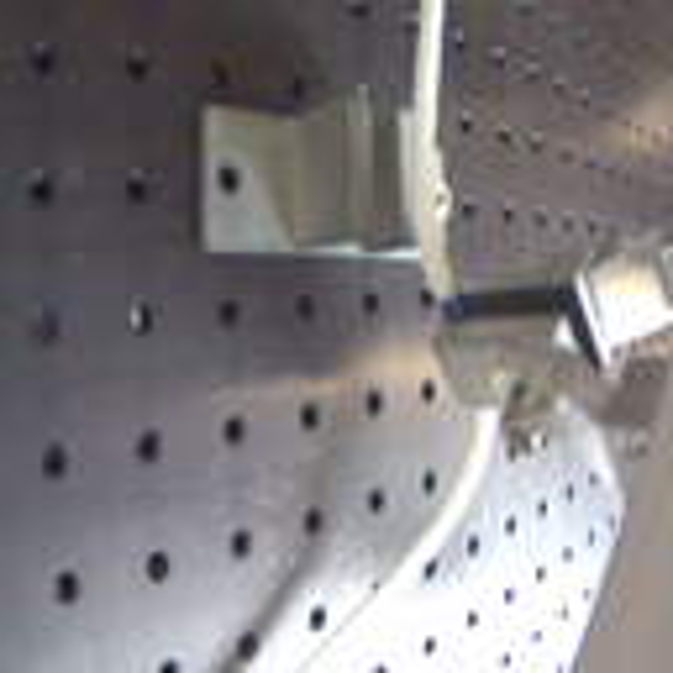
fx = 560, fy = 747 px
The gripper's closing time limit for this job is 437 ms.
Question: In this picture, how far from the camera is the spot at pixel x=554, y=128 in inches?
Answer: 9.2 inches.

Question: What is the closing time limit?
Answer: 437 ms

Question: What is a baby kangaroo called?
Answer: A joey

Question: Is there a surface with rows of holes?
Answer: Yes, a metal surface with rows of holes fills much of the view.

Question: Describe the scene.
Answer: A grey metal surface covered in rows of small holes fills most of the view. A pale bracket-like piece rests against it, and a cream-coloured cable runs past a metal assembly on the right.

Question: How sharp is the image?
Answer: Rather blurry and low-resolution

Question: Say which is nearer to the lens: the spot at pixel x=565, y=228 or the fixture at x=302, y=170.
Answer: The fixture at x=302, y=170.

